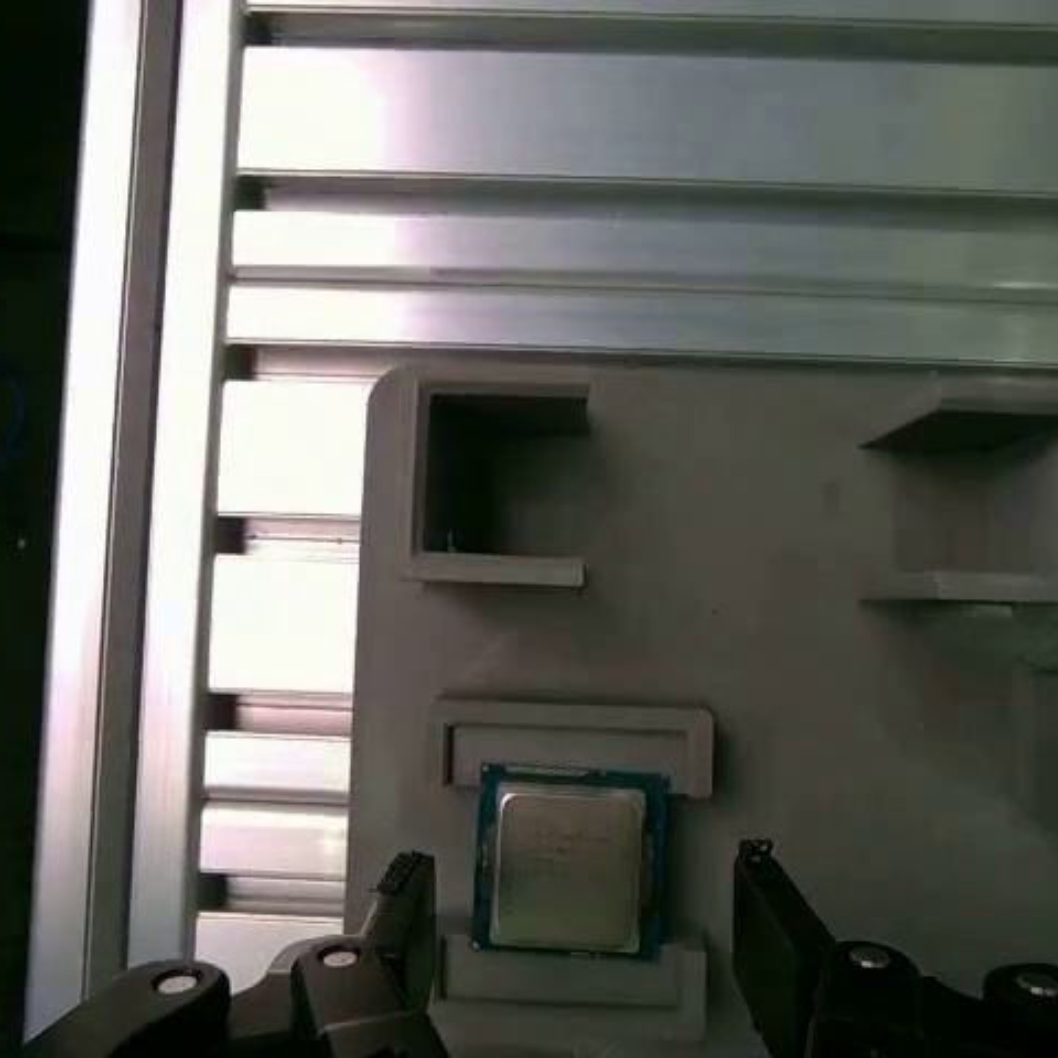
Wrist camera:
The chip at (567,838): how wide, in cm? 3.7 centimetres
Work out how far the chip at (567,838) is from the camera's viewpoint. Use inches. 6.8 inches
